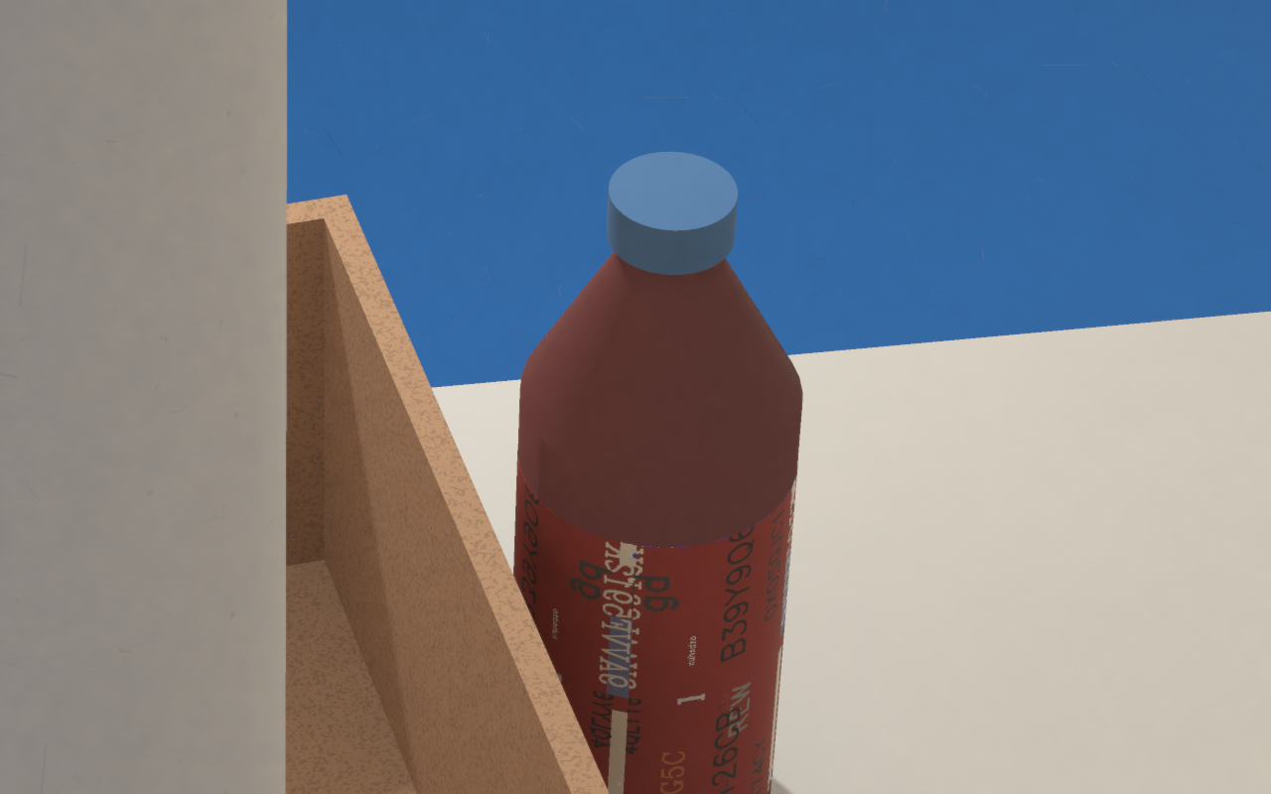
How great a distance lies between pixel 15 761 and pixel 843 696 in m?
0.70

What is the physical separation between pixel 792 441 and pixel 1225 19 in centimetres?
152.1

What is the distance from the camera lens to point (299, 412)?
127.3 centimetres

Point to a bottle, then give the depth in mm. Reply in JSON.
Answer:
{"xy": [662, 493], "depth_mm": 1133}

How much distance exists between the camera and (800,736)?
1.27 metres

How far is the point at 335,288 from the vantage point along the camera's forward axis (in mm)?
1235

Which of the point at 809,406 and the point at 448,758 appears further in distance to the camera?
the point at 809,406

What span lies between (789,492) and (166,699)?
575mm

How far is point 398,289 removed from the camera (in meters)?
2.42

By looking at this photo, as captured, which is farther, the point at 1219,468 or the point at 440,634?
the point at 1219,468

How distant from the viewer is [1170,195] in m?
2.51

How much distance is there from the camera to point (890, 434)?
1.36m

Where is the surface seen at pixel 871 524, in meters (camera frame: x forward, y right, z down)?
(1.334, 0.065, 0.035)

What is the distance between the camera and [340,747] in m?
1.25

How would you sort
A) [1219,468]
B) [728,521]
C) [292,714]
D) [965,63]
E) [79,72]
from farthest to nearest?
[965,63] → [1219,468] → [292,714] → [728,521] → [79,72]

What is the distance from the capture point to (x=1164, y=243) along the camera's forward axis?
2.47m

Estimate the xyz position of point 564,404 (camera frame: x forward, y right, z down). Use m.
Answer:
(1.138, -0.017, 0.002)
